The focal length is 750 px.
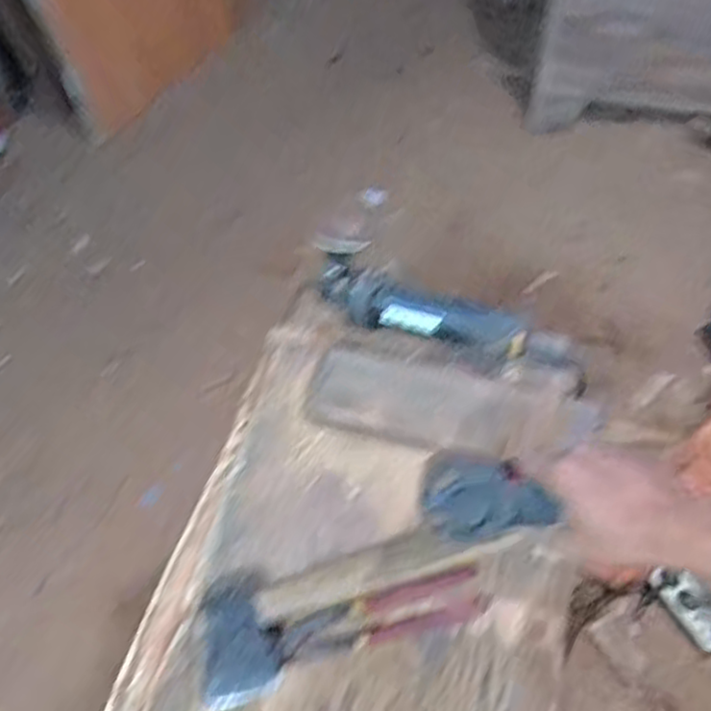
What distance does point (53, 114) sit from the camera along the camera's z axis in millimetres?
2513

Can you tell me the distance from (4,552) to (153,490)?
1.142 ft

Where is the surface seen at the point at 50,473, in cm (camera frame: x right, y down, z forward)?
(-69.7, 26.9, 172.1)

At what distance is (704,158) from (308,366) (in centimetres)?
184.8

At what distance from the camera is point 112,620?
5.543ft

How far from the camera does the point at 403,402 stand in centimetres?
83.6

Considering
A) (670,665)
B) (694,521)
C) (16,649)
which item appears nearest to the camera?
(694,521)

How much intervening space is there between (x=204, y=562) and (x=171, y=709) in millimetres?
140

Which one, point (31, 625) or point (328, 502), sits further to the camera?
point (31, 625)

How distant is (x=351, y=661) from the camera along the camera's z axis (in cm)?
71.9

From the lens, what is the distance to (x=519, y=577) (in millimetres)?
739

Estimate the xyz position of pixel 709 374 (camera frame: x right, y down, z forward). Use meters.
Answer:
(0.798, 0.042, 1.698)

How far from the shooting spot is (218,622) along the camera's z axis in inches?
28.99

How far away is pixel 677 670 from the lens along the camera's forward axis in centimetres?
131.0

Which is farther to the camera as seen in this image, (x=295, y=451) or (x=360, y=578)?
(x=295, y=451)

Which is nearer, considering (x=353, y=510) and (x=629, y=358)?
(x=353, y=510)

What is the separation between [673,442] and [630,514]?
122.3 centimetres

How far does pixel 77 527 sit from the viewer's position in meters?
1.712

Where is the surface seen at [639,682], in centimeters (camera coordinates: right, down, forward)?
(49.1, 56.6, 130.4)

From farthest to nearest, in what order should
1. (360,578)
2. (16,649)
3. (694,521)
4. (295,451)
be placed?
(16,649) → (295,451) → (360,578) → (694,521)

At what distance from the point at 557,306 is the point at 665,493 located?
119.5 centimetres

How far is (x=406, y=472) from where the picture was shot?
81.0cm

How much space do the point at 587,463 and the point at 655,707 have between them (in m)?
0.979
